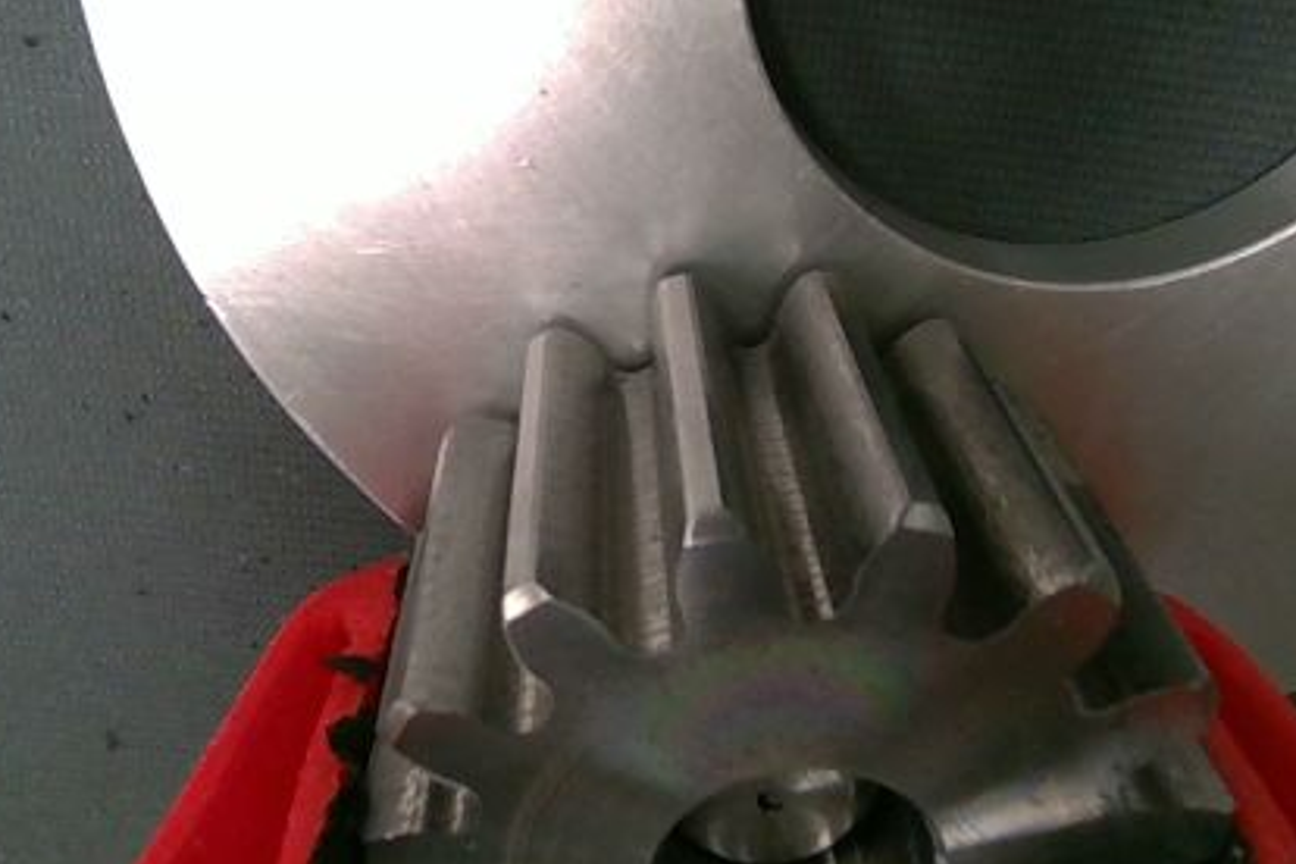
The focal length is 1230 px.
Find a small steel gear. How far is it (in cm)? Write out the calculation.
Position in the image: (784, 740)
Edge pixels: (392, 660), (1194, 660)
Apparent span = 1194 - 392 = 802 px
Actual span ≈ 4.4 cm
Distance from the camera = focal length × actual span / apparent span = 1230 × 4.4 / 802 = 6.7 cm
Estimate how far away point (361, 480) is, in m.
0.10
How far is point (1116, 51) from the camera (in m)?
0.09
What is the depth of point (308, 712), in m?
0.08
